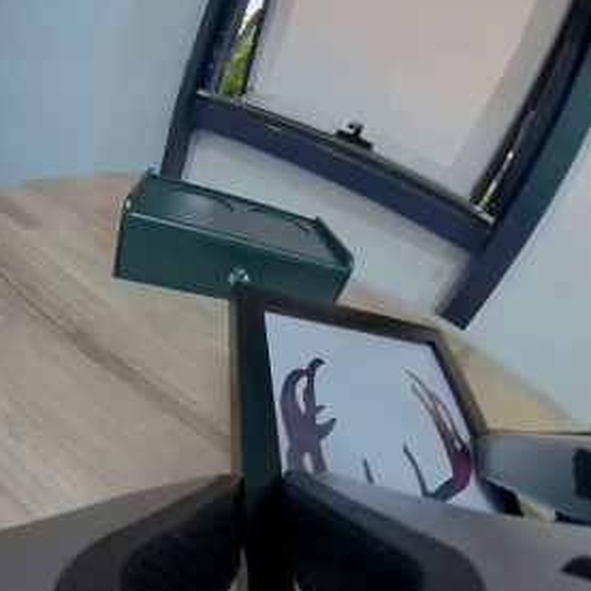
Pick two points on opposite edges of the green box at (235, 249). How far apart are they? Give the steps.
Real span: about 24.0 cm
Edges: (119, 221), (349, 278)
Span in the image = sqrt((349 - 119)^2 + (278 - 221)^2) = 237 px
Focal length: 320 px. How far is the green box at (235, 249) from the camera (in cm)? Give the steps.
Depth = focal length * real span / span in the image = 320 * 24.0 / 237 = 32.4 cm
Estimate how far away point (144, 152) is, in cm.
78.4
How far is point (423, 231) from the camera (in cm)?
75.4
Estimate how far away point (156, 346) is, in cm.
25.0
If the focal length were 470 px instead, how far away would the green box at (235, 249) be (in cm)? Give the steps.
Depth = focal length * real span / span in the image = 470 * 24.0 / 237 = 47.6 cm
